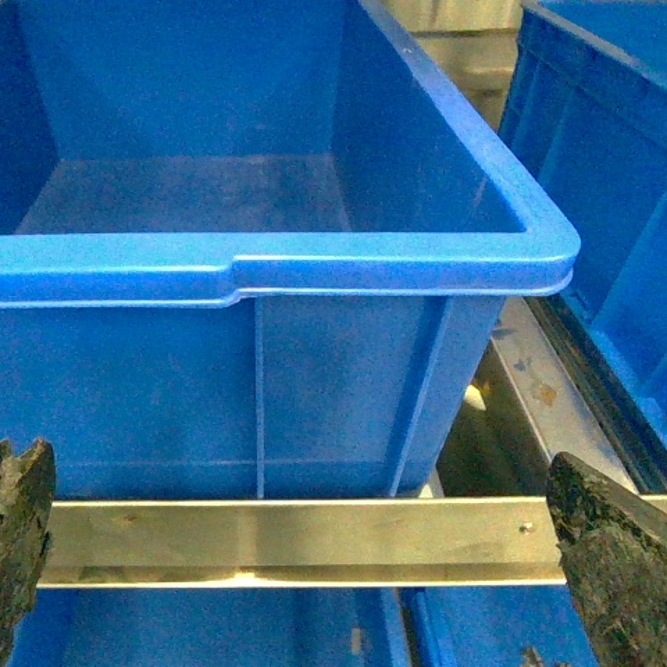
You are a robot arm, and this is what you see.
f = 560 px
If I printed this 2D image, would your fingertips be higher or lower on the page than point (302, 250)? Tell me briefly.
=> The fingertips are lower in the 2D image.
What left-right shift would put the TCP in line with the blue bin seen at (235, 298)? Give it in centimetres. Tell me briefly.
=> Estimate: 1.5 cm to the left.
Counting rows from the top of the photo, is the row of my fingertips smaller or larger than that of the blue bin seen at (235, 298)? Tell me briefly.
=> The row number is larger for the fingertips.
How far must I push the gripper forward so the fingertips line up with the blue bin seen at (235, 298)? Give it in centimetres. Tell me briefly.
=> About 8.3 cm, forward only.
